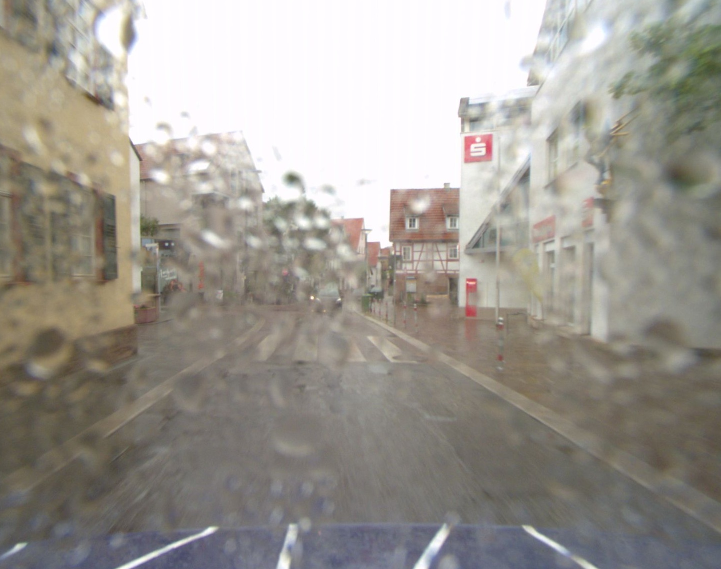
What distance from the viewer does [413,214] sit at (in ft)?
134

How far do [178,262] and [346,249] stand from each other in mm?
45109

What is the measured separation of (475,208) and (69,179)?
61.2ft

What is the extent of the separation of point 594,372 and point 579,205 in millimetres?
4365

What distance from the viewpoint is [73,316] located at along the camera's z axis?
6.47 meters

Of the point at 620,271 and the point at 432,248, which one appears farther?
the point at 432,248

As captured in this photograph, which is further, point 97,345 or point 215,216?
point 215,216

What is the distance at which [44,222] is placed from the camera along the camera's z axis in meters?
5.79

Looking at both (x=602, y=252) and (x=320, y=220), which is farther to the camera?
(x=320, y=220)

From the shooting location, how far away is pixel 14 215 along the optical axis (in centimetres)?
517

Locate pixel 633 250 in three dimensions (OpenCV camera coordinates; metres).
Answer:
(5.58, -0.69, 10.61)

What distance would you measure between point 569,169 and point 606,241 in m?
4.19

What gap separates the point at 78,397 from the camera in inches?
232

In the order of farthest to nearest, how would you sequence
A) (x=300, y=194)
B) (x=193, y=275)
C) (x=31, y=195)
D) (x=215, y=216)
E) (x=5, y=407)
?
(x=300, y=194)
(x=215, y=216)
(x=193, y=275)
(x=31, y=195)
(x=5, y=407)

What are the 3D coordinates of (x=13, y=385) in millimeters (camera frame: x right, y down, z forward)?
(-4290, 1245, 4989)

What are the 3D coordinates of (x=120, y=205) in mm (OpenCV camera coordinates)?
(-4653, -1522, 8169)

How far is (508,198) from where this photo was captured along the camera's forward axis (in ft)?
66.2

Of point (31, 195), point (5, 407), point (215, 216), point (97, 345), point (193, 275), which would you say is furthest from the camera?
point (215, 216)

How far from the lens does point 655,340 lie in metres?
10.6

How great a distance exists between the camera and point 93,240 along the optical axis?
7.24 metres

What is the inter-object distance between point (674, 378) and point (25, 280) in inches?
475

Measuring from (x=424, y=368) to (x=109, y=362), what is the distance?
19.1 feet

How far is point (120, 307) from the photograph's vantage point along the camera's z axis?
8044mm
